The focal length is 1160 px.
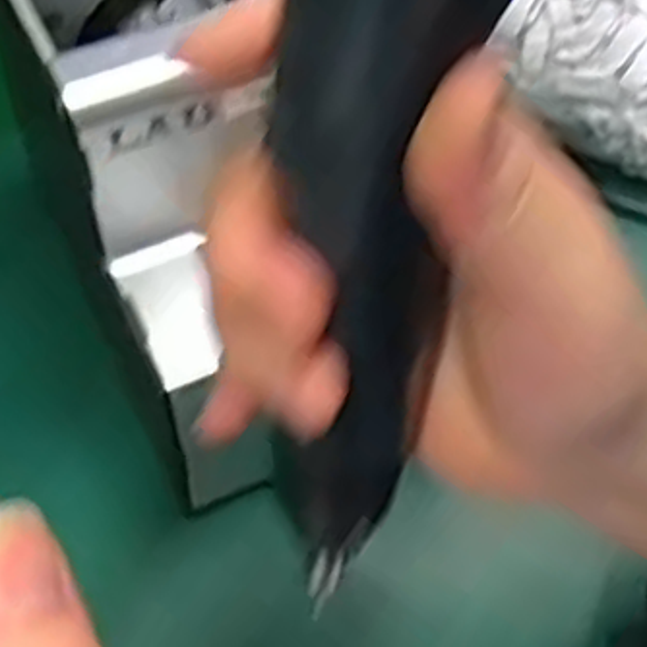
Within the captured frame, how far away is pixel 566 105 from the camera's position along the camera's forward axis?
482mm

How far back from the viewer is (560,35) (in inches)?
18.42

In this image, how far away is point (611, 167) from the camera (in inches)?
19.47

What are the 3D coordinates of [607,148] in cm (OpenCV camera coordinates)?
(12.2, -7.6, 48.8)

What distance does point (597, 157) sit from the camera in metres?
0.49

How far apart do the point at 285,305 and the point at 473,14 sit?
2.79 inches

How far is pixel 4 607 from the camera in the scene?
18.2 centimetres

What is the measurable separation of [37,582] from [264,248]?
76mm

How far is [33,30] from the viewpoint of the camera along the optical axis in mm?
349

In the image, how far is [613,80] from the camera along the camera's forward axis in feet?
1.54

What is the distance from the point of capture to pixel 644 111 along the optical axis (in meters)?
0.47

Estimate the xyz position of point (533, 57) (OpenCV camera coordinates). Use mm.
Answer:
(87, -111, 470)

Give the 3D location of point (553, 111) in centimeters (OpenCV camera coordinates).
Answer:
(9.9, -9.1, 48.7)

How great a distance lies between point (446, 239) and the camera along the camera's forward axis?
0.681 feet
